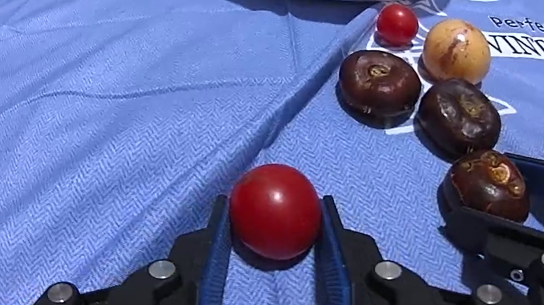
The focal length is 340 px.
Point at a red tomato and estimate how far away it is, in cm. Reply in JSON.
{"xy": [273, 202], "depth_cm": 10.4}
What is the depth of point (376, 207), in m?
0.132
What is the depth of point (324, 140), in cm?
15.4
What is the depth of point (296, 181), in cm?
11.0
